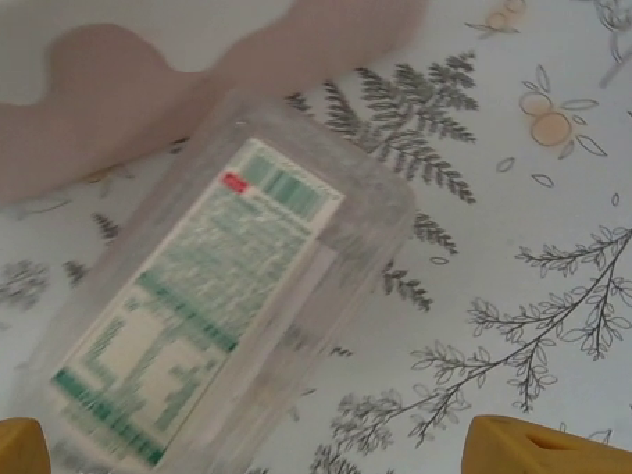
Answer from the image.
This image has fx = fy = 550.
**Question:** If you kept only the pixel columns with index below width / 2, would the part of the tissue box @ column 17, row 56 still be visible?
**Answer:** yes

**Question:** If the tissue box @ column 17, row 56 were pushed to the right in the image, would it end up nearer the photo's centre?
**Answer:** yes

**Question:** Is the label @ column 197, row 293 closer to the image's right edge than to its left edge?
**Answer:** no

